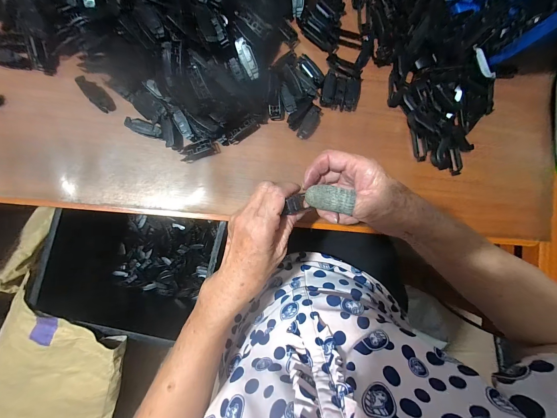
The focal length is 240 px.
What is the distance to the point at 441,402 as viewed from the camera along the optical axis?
0.704 ft

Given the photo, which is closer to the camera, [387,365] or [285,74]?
[387,365]

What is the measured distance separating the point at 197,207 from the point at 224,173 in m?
0.062

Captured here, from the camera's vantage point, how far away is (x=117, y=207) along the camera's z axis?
33.1 centimetres

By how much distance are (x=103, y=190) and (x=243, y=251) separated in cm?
24.5

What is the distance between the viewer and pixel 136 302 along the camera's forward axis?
0.836m

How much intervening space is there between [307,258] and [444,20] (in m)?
0.425

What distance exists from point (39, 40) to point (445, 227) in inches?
21.35

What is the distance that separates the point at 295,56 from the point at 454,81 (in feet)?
0.765

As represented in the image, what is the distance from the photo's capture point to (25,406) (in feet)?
2.248

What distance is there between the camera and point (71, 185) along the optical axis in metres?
0.328

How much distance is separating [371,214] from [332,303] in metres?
0.163

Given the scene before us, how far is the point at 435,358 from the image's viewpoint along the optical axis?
0.853 ft

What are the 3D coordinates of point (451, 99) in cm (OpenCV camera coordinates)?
(25.3, -16.1, 34.9)

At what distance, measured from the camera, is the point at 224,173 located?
1.129ft

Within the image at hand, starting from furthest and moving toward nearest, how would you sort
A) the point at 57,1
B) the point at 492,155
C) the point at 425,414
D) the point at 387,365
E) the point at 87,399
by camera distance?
the point at 87,399 → the point at 492,155 → the point at 57,1 → the point at 387,365 → the point at 425,414

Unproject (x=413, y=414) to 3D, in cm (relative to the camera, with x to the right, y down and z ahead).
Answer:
(11.4, 17.4, 20.1)

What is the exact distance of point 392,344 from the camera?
262 mm

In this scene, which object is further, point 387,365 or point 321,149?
point 321,149

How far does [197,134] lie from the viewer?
1.086 ft

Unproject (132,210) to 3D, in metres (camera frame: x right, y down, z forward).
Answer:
(-0.206, 0.003, 0.333)

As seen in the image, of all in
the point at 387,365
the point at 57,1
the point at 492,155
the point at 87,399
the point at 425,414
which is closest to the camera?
the point at 425,414

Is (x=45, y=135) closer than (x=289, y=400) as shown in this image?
No
